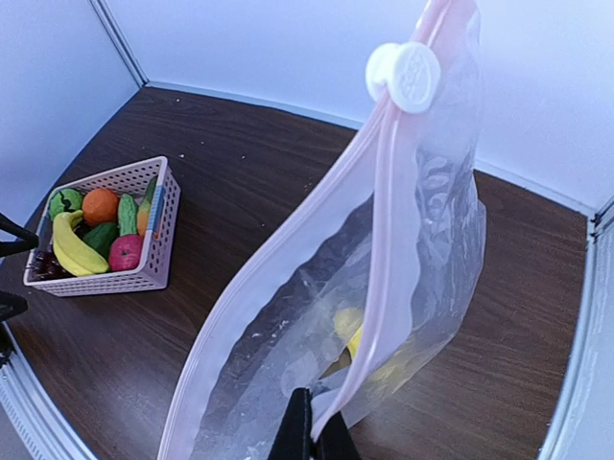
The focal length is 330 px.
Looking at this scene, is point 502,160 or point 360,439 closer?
point 360,439

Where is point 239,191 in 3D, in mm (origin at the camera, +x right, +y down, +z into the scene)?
(-121, -61, 534)

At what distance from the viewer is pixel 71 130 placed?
68.3cm

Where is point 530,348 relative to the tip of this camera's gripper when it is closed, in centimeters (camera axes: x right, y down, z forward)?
(28.5, 10.4, 24.9)

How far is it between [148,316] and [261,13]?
0.531 meters

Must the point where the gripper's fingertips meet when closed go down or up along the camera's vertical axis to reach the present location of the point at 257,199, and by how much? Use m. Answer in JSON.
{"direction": "up", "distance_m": 0.100}

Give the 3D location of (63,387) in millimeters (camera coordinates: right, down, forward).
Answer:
(-421, 271, 393)

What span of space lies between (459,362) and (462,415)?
6.8 cm

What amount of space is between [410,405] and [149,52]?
94.8 centimetres

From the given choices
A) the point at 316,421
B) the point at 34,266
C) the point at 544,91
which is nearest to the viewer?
the point at 316,421

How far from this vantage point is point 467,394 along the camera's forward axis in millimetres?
331

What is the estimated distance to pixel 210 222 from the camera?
1.673ft

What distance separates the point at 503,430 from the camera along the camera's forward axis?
0.298 metres

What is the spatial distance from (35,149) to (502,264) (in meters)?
1.021

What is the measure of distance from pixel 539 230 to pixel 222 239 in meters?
0.496

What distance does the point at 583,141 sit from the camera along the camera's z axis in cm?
35.2

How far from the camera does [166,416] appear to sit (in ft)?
1.190

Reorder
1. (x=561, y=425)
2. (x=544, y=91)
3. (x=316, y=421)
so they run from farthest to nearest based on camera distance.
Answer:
1. (x=544, y=91)
2. (x=561, y=425)
3. (x=316, y=421)

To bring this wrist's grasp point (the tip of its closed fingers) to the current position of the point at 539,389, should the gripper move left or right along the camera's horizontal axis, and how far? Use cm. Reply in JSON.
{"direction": "right", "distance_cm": 29.2}

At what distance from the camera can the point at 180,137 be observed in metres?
0.633

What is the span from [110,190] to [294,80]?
41.0 cm

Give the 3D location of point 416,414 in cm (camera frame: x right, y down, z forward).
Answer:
(12.5, 22.3, 33.1)

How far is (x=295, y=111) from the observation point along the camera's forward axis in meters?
0.616

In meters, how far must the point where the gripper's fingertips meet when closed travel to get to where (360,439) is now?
0.310

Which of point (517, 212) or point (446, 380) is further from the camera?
point (517, 212)

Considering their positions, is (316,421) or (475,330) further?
(475,330)

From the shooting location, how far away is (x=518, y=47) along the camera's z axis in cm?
31.5
